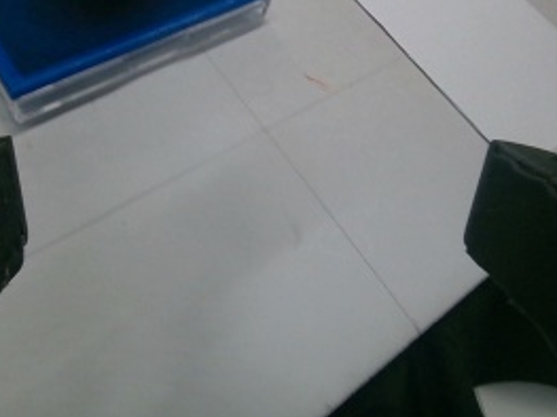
Depth of pixel (231, 335) from the viewer, in centimeters?
=> 17.0 centimeters
Depth of pixel (54, 301) from the viewer, in centimeters?
=> 15.6 centimeters
Depth of pixel (418, 47) from the viewer, in centimeters?
=> 26.0 centimeters
Depth of pixel (337, 159) from the viewer, in centimeters?
=> 21.6 centimeters
Depth of pixel (293, 274) from the viewer, in centimeters?
=> 18.8 centimeters
Depth of pixel (41, 9) from the viewer, in centimeters?
=> 18.6 centimeters
Report the depth value at pixel (447, 79). (in centimeters)
=> 25.6 centimeters
